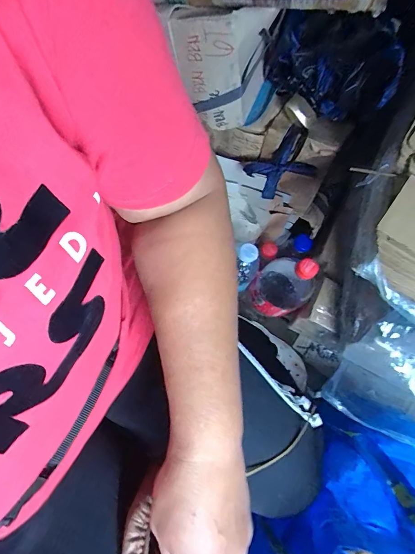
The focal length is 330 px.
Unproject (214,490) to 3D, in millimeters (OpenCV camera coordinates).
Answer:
(3, 145, 238)

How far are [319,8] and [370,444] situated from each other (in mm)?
549

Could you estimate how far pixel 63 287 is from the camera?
0.475ft

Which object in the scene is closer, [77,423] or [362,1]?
[77,423]

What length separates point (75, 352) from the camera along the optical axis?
0.587 feet

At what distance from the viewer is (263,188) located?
1.980ft

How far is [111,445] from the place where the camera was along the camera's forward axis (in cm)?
34.7

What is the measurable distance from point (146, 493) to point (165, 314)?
0.177 m

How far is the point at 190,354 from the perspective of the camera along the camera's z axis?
0.246m

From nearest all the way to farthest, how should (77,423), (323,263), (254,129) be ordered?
(77,423) < (254,129) < (323,263)

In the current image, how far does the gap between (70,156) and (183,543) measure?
0.821 ft

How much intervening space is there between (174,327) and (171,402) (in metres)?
0.057

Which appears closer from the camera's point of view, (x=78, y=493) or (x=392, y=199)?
(x=78, y=493)

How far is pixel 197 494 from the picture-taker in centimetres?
23.4

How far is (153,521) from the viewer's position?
9.55 inches

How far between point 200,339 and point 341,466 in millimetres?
304

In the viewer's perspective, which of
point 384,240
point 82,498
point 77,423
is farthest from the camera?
point 384,240

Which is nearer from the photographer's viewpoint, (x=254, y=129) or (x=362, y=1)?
(x=362, y=1)

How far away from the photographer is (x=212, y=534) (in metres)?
0.235

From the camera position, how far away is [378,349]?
52.0cm

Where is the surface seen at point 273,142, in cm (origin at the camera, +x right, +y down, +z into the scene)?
(10.0, -21.4, 53.6)

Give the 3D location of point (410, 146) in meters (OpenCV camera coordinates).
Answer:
(0.227, -0.150, 0.408)

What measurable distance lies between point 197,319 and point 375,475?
35.3 centimetres
